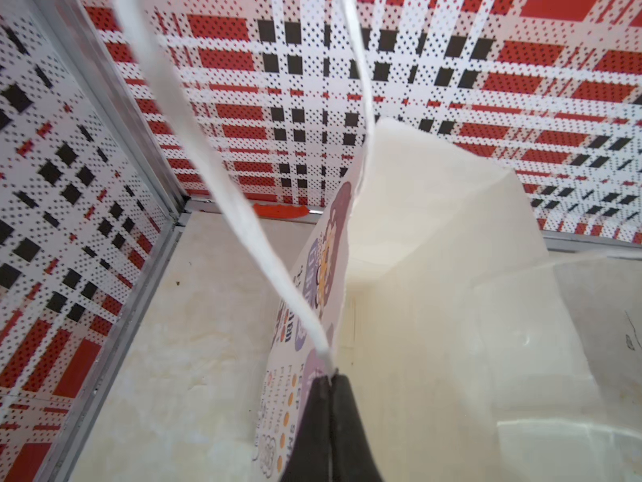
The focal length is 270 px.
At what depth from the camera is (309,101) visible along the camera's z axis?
38.2 centimetres

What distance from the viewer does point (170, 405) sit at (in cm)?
35.1

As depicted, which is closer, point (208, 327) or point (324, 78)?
point (324, 78)

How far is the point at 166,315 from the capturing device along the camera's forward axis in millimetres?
411

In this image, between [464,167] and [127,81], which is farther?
[127,81]

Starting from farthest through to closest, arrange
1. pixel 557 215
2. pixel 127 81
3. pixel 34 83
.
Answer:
pixel 557 215
pixel 127 81
pixel 34 83

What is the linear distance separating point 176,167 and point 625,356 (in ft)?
2.545

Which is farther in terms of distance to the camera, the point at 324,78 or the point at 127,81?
the point at 127,81

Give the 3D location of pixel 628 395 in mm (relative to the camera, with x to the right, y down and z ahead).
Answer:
(423, 199, 358)

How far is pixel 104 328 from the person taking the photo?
1.419 ft

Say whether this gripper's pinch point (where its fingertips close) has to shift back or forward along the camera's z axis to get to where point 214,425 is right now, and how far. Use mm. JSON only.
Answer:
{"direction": "forward", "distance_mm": 246}

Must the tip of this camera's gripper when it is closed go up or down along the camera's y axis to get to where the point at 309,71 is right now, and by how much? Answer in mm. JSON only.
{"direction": "up", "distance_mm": 254}

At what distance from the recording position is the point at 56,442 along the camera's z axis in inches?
14.68

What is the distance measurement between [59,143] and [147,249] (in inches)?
8.50

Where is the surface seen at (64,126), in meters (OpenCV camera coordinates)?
(-0.311, -0.130, 0.339)

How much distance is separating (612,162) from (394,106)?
362 mm

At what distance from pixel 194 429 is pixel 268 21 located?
1.509 ft

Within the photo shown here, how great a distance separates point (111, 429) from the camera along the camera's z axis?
0.339 meters

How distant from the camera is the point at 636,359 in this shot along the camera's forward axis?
15.11 inches

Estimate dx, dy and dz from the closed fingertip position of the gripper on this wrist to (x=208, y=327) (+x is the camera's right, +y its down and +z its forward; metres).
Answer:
(-0.166, 0.067, 0.308)

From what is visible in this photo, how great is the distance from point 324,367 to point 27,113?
41.3cm

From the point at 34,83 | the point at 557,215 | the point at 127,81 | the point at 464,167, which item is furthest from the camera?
the point at 557,215

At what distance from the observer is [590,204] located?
484mm

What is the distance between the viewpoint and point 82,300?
39.0 centimetres

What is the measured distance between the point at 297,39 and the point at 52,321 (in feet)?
1.458

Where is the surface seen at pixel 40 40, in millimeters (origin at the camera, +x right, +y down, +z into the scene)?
(-305, -204, 303)

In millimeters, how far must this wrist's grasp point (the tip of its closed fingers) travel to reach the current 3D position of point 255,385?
311
